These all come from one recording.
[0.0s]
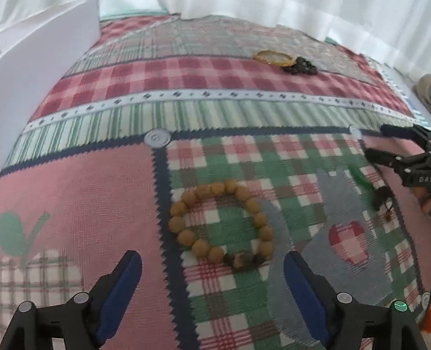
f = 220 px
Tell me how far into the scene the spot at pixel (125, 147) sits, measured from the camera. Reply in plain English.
I'd estimate 17.6 cm.

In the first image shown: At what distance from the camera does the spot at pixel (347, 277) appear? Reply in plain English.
Its depth is about 13.4 cm.

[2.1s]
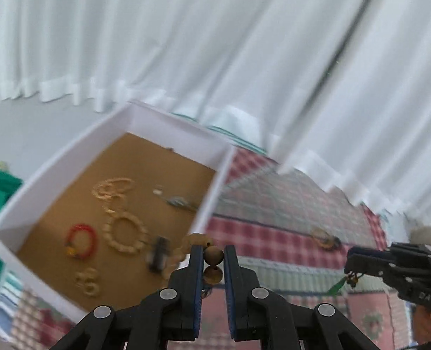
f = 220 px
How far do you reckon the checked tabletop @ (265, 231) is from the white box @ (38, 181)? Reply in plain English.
About 49.1 cm.

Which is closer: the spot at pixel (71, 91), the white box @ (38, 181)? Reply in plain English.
The nearer one is the white box @ (38, 181).

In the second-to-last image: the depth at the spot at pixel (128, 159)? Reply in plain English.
Close to 16.9 cm.

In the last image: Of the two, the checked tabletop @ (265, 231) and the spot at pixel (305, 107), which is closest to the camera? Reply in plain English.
The checked tabletop @ (265, 231) is nearer.

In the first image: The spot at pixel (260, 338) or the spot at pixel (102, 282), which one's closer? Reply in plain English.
It looks like the spot at pixel (102, 282) is nearer.

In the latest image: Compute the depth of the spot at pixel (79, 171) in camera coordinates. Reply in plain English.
Its depth is about 41.6 cm.

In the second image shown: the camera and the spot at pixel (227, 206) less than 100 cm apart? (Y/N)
Y

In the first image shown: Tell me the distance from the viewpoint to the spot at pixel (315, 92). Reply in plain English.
Approximately 27.9 cm.

